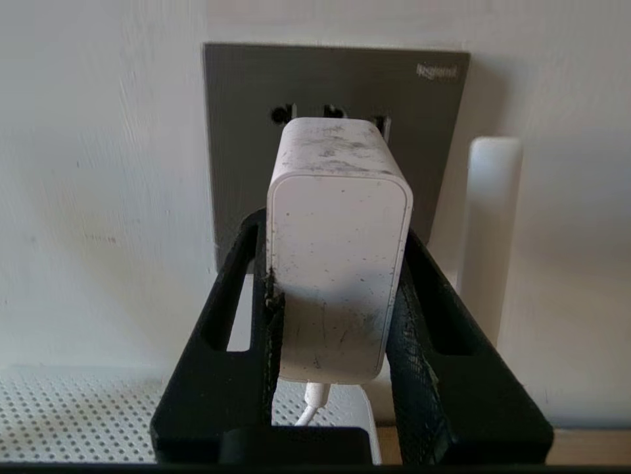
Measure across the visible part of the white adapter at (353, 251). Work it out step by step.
True span ≈ 3.0 cm
Opposite edges: (267, 246), (402, 255)
Span in pixels = √((402 - 267)² + (255 - 246)²) = 135 px
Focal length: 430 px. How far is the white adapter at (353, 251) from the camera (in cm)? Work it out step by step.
Distance = focal length × true span / span in pixels = 430 × 3.0 / 135 = 9.6 cm
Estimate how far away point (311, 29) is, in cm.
14.8
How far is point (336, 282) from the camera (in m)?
0.097
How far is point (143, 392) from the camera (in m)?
0.206
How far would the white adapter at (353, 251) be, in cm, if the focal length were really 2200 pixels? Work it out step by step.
Distance = focal length × true span / span in pixels = 2200 × 3.0 / 135 = 48.9 cm
